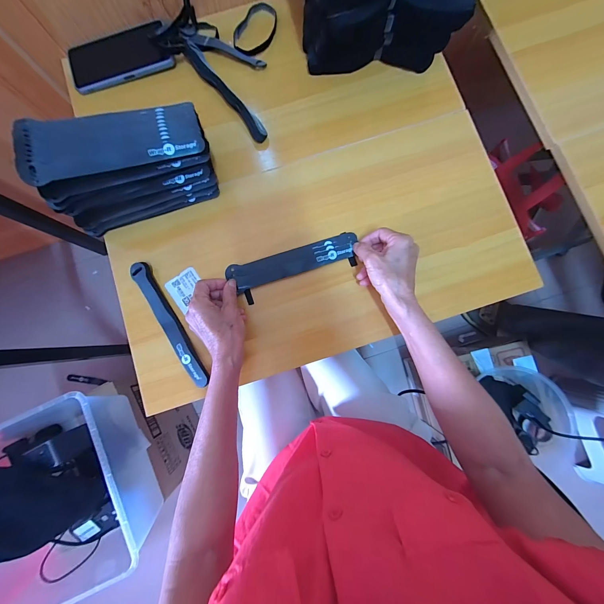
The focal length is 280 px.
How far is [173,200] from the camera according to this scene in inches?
15.90

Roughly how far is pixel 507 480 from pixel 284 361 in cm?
27.1

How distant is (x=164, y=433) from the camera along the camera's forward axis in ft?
2.20

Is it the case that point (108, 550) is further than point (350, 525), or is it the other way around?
point (108, 550)

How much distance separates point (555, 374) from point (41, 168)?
1.29 metres

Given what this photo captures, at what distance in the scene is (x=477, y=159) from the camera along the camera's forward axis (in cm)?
41.6

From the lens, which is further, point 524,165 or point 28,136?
point 524,165

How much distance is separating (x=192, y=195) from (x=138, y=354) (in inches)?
9.73

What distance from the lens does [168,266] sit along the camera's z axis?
0.42m

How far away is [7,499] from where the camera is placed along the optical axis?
0.43 m

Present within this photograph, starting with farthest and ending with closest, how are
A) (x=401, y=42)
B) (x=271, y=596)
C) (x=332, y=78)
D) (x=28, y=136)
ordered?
(x=332, y=78) > (x=401, y=42) > (x=28, y=136) > (x=271, y=596)

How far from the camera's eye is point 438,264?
40.9cm

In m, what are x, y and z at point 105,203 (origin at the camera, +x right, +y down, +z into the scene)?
(-0.265, -0.132, 0.372)

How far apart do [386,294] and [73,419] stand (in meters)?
0.68

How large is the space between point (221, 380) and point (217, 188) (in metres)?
0.28

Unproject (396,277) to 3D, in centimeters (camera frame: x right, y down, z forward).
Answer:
(11.4, -3.0, 33.4)

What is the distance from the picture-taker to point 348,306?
39.4 cm

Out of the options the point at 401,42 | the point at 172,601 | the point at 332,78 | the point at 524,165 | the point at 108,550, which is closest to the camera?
the point at 172,601

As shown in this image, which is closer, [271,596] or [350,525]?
[271,596]

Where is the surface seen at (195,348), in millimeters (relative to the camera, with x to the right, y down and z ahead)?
(-150, 65, 387)

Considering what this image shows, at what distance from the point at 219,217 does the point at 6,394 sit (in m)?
1.14

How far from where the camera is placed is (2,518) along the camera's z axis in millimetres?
417

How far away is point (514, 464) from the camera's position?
0.27 meters
